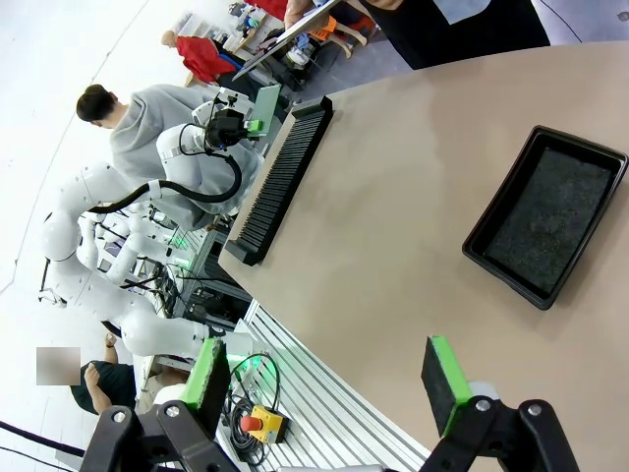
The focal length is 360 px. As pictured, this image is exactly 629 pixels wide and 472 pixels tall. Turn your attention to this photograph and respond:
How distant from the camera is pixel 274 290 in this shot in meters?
0.776

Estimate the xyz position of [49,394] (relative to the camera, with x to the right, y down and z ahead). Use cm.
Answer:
(-284.1, 162.4, 277.1)

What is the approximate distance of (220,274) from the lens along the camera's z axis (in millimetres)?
2181

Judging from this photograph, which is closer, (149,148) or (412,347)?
(412,347)

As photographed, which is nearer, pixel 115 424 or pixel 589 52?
pixel 115 424

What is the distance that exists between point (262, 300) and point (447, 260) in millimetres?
476

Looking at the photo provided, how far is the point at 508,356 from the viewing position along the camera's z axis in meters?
0.323

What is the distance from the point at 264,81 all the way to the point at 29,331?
161.93 inches

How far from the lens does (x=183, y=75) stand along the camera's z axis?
13.634 feet

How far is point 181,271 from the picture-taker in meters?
1.924

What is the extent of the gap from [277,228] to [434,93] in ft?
1.607

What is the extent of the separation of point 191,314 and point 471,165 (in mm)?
2080

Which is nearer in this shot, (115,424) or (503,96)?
(115,424)

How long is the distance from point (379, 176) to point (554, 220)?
35.2 cm

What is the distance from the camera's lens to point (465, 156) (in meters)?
0.479

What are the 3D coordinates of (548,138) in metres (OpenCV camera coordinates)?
(0.279, -0.125, 0.346)

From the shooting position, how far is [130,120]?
132.3 cm

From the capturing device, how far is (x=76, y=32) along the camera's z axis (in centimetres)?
331.4

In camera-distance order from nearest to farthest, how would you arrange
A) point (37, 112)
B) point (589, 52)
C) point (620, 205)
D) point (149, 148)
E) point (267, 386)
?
point (620, 205) → point (589, 52) → point (267, 386) → point (149, 148) → point (37, 112)

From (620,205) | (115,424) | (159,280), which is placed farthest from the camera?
(159,280)

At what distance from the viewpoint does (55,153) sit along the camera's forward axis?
11.961 ft

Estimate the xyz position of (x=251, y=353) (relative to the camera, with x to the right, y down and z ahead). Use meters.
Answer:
(-0.190, 0.327, 1.004)

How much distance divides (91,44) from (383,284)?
501.3cm
